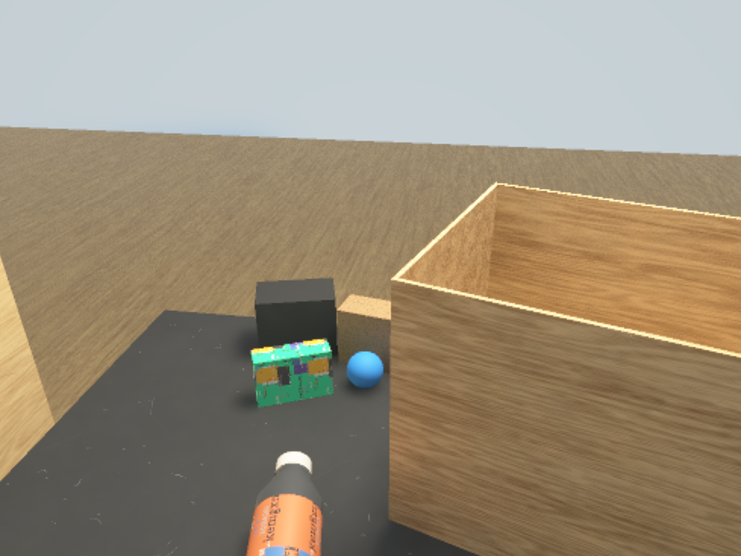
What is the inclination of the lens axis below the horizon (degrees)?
~27°

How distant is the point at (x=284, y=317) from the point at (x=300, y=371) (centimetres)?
~8.3cm

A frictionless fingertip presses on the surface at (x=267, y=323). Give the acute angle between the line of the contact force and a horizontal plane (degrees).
~0°

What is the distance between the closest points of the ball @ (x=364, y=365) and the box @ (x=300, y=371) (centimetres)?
~1.8cm

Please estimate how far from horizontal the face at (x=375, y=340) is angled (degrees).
~90°

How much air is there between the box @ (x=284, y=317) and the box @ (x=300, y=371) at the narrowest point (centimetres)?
~4.9cm

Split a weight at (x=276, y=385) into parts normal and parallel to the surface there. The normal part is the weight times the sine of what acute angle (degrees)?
~0°

